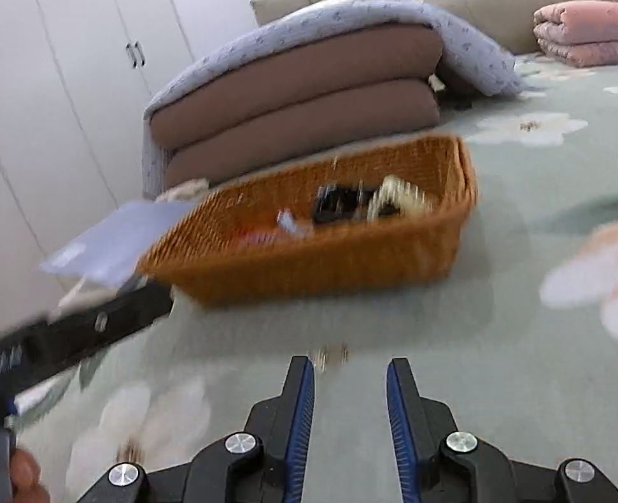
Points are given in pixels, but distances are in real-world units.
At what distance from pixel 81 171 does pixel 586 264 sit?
156.8 centimetres

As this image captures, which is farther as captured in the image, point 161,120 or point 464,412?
point 161,120

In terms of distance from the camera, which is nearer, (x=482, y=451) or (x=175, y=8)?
(x=482, y=451)

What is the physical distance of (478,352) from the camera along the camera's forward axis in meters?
0.195

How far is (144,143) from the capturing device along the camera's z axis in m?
0.841

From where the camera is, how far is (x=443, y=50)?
634 millimetres

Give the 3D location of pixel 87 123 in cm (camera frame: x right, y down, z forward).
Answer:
(-90.9, -51.9, 134.7)

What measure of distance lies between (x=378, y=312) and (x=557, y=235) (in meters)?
0.150

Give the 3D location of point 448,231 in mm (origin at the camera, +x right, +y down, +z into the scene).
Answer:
(85, -13, 228)

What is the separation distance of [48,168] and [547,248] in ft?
4.877

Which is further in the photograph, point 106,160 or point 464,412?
point 106,160

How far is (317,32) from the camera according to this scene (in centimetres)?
65.9

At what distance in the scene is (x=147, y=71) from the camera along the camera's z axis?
5.499ft

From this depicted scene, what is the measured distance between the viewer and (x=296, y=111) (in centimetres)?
72.3

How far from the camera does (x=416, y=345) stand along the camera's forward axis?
0.220m

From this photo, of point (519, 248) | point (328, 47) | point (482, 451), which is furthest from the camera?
point (328, 47)

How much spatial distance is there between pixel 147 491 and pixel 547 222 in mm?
316

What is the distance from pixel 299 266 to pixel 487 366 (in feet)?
0.468

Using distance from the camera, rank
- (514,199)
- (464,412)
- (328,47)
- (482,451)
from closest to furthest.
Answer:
(482,451) → (464,412) → (514,199) → (328,47)

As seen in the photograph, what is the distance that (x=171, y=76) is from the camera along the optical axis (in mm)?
1845

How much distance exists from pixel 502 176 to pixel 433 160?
87 mm

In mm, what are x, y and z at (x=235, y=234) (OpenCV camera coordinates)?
(-86, -20, 453)

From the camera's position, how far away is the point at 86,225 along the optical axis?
1.309m
